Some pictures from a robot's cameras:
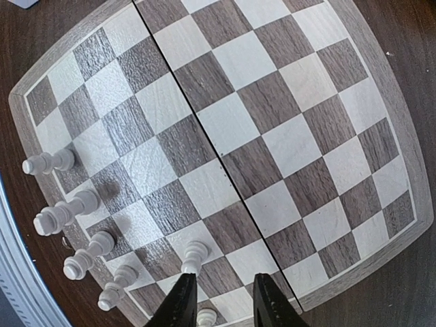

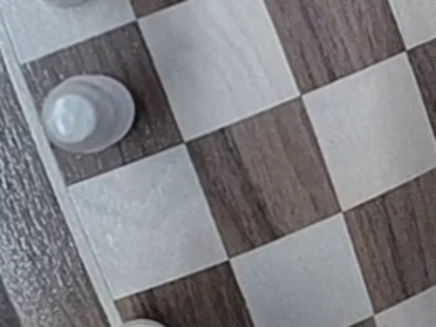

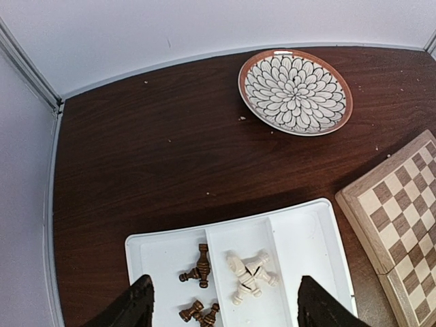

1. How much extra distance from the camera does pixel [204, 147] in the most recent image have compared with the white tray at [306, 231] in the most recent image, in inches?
2.4 in
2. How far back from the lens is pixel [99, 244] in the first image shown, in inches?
5.4 in
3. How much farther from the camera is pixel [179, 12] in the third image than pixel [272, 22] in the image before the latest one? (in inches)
9.2 in
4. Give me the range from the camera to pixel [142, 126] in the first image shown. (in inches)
5.5 in
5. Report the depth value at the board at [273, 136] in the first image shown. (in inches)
5.4 in
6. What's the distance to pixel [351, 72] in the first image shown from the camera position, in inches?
5.1 in
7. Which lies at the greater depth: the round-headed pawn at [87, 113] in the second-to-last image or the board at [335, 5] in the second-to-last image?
the board
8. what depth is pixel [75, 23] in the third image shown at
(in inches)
12.1 in
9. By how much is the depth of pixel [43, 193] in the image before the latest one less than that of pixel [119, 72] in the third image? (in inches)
12.6 in
